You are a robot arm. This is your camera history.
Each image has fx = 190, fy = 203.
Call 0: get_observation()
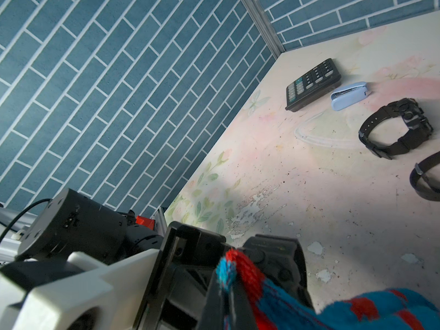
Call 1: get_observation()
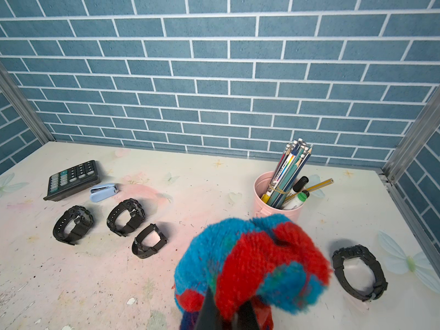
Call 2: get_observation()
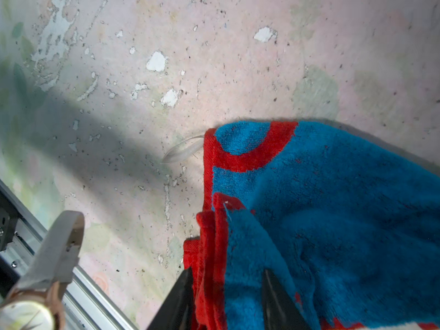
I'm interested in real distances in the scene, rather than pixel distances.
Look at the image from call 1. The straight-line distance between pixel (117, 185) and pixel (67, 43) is 380 mm.
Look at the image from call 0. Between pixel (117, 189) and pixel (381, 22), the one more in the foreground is pixel (381, 22).
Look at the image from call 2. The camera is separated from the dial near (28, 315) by 78 mm.
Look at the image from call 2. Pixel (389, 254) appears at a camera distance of 115 mm.
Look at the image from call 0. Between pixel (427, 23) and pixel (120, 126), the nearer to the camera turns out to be pixel (427, 23).
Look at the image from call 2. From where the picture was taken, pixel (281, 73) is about 146 mm away.
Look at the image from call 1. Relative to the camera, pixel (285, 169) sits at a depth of 337 mm.
